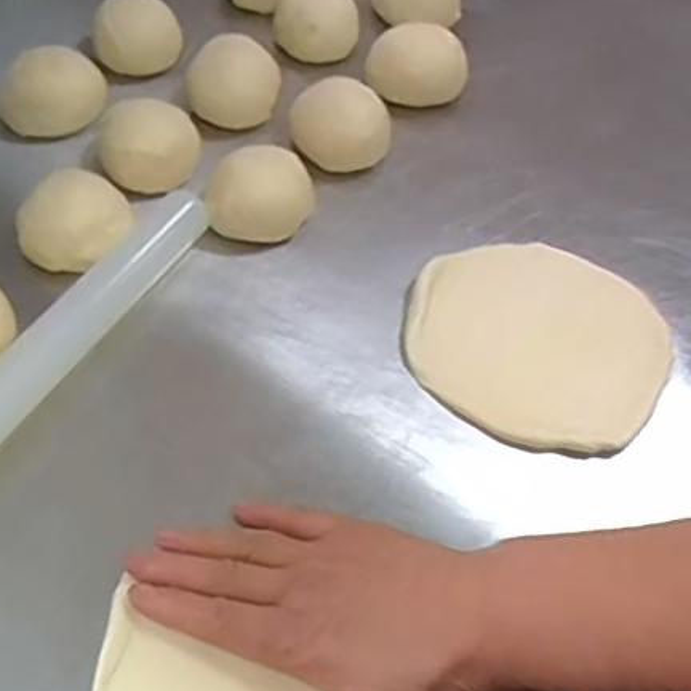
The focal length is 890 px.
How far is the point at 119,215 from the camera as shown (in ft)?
1.653

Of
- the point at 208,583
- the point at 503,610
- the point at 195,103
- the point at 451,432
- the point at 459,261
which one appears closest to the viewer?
the point at 503,610

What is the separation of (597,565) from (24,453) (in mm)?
285

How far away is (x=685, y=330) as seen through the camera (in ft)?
1.744

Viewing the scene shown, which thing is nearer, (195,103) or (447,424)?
(447,424)

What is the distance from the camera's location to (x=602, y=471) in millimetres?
472

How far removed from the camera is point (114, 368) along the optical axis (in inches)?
19.05

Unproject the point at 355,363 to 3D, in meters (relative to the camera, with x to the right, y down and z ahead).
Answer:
(0.006, 0.010, 0.489)

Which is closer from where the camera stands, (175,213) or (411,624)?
(411,624)

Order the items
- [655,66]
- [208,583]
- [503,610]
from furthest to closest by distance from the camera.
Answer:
[655,66]
[208,583]
[503,610]

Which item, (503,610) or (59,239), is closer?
(503,610)

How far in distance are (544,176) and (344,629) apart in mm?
359

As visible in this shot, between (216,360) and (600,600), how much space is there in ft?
0.793

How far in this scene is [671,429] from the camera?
1.593 ft

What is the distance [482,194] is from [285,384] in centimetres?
20.7

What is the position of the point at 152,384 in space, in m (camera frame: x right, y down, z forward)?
(-0.105, 0.021, 0.482)

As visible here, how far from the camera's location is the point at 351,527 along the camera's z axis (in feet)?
1.353

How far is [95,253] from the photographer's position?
505 millimetres

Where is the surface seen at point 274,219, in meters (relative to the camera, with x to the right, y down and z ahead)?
(-0.043, -0.076, 0.537)

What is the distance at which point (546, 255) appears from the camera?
0.542 metres

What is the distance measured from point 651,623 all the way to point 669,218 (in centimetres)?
33.3

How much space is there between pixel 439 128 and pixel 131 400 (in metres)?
0.294

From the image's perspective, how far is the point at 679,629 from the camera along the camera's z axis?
321 millimetres
